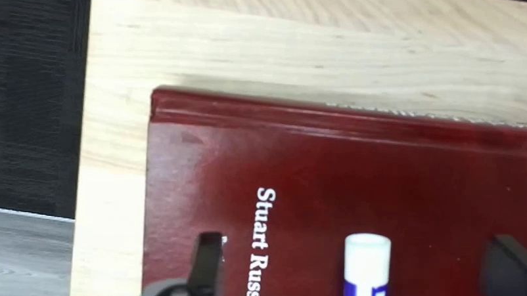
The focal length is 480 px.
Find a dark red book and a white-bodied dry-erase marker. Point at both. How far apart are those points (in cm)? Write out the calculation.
Dark red book: pixel (426, 181), depth ≈ 20.7 cm
White-bodied dry-erase marker: pixel (367, 247), depth ≈ 20.0 cm
Difference in the image plane ≈ 3.8 cm
Depth difference = 20.7 − 20.0 = 0.7 cm
Straight-line distance = √(difference in the image plane² + depth difference²) = √(3.8² + 0.7²) = 3.9 cm
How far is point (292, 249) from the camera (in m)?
0.215
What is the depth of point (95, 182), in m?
0.247
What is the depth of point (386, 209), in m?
0.210
